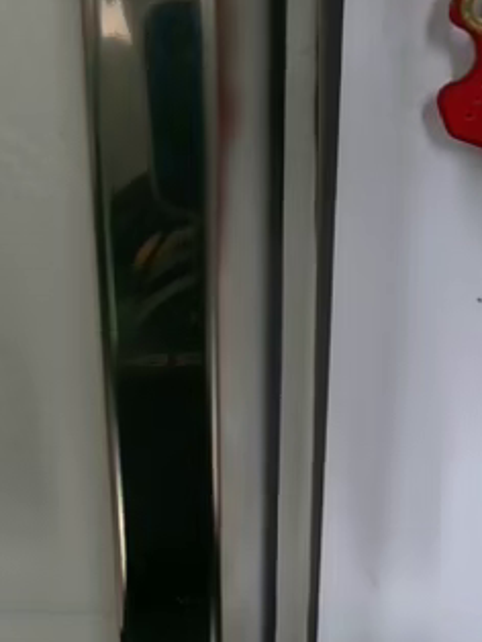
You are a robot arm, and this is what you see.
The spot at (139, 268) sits 7.6 cm from the camera.
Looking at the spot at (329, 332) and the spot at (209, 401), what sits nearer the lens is the spot at (209, 401).
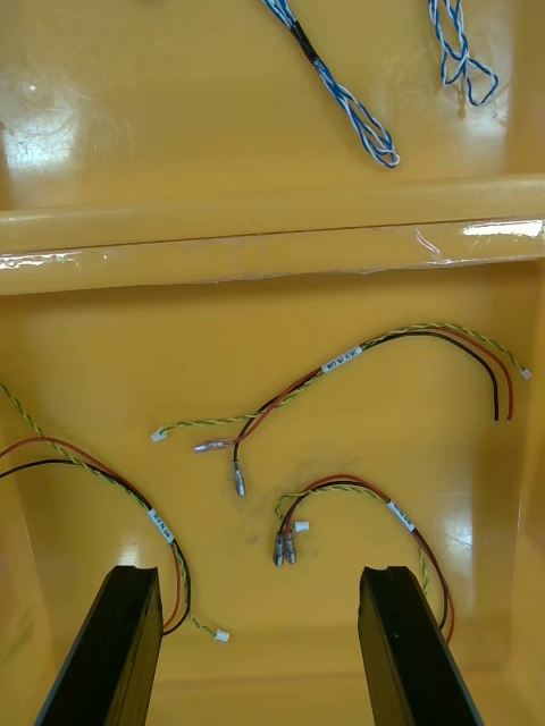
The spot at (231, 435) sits 25.4 cm from the camera.
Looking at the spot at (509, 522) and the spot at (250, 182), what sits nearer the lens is the spot at (250, 182).
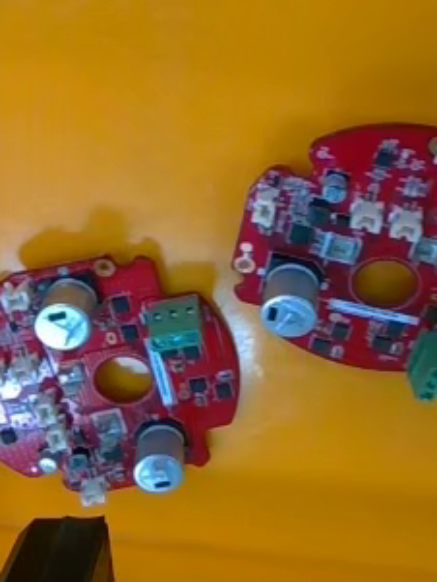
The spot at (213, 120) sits 21.3 cm from the camera.
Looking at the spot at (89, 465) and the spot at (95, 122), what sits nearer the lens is the spot at (95, 122).
